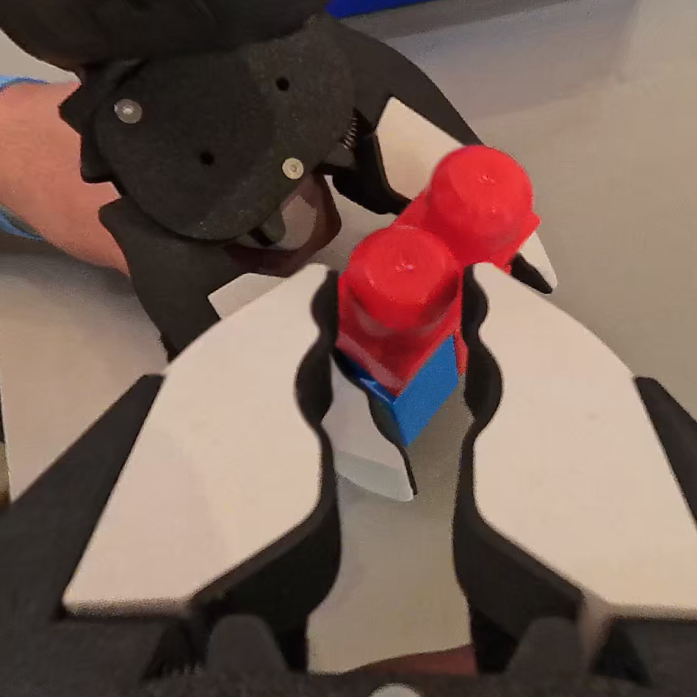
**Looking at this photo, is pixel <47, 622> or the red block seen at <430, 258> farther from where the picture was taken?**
The red block seen at <430, 258> sits farther back.

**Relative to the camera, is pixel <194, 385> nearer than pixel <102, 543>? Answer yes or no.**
No.

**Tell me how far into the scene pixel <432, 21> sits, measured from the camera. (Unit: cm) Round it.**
About 34 cm.

